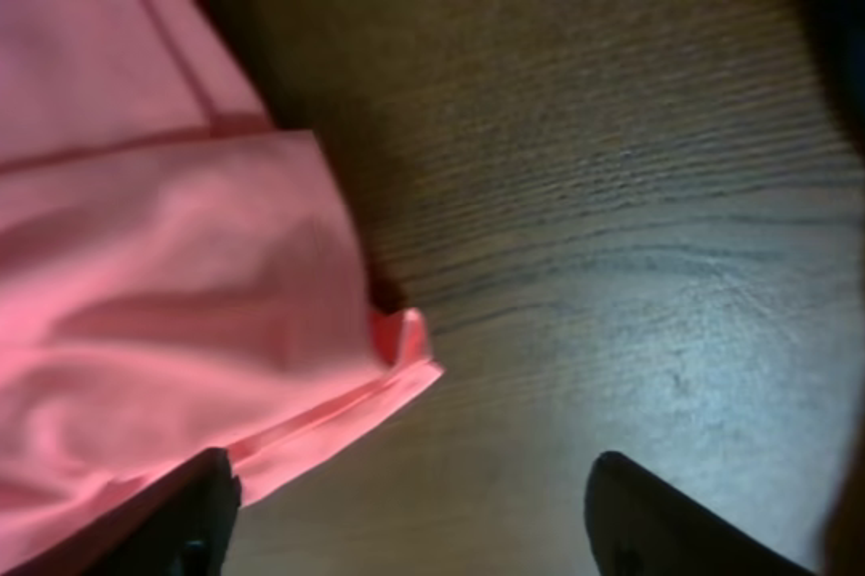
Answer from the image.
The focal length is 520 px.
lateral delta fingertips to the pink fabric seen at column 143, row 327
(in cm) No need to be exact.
That's 7 cm to the left.
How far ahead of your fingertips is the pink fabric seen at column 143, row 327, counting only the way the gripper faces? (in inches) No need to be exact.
About 2 in.
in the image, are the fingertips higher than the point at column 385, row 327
No.
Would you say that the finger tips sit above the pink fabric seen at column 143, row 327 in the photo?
No.
